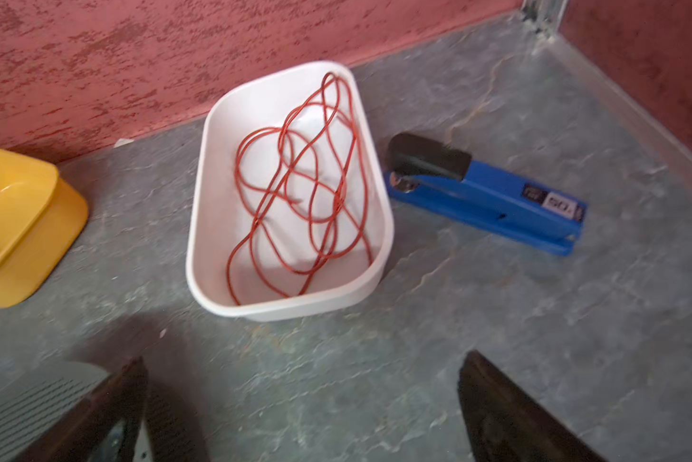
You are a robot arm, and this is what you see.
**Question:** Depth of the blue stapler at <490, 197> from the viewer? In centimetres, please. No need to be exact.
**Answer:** Depth: 24 cm.

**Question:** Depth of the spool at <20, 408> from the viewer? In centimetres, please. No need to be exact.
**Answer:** Depth: 23 cm.

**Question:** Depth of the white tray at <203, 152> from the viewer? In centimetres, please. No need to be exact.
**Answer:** Depth: 32 cm.

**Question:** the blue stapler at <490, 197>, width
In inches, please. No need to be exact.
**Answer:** It's about 2 in across.

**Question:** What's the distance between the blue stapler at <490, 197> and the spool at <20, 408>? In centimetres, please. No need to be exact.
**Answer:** 37 cm or so.

